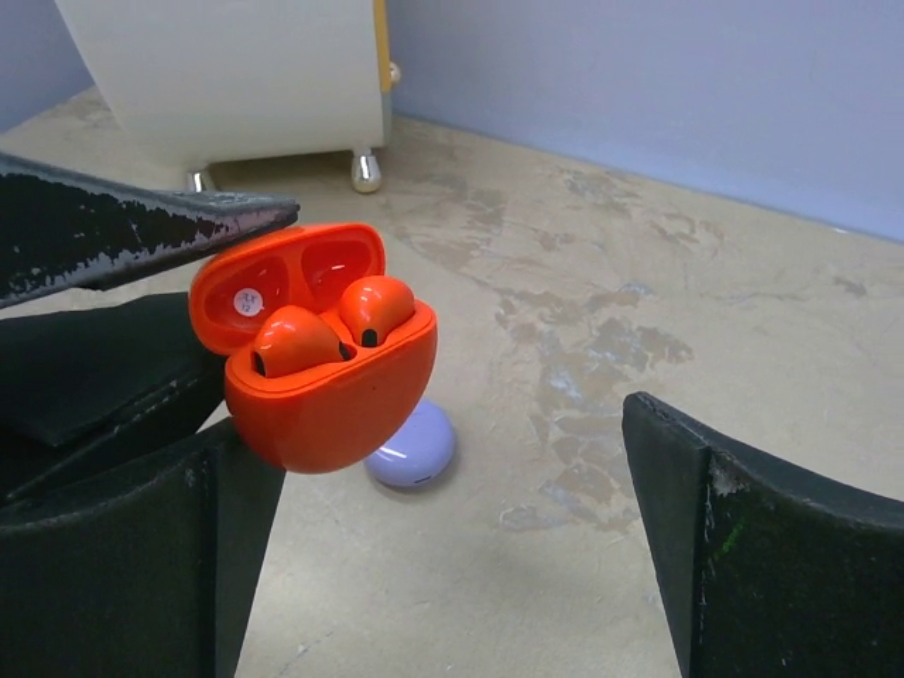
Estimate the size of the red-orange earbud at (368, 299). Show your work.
Real size ~ 1.4 cm
Opposite edges: (353, 282), (394, 328)
Apparent size = sqrt((394 - 353)**2 + (328 - 282)**2) = 62 px
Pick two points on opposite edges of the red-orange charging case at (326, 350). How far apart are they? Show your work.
Real size ~ 5.1 cm
Opposite edges: (276, 232), (370, 452)
Apparent size = sqrt((370 - 276)**2 + (452 - 232)**2) = 239 px
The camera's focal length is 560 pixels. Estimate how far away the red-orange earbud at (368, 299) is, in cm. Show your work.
Distance from the camera = focal length * real size / apparent size = 560 * 1.4 / 62 = 12.6 cm
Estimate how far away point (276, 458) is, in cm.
11.1
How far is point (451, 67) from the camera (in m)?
0.51
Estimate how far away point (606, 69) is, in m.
0.46
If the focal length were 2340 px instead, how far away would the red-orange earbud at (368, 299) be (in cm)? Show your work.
Distance from the camera = focal length * real size / apparent size = 2340 * 1.4 / 62 = 52.8 cm
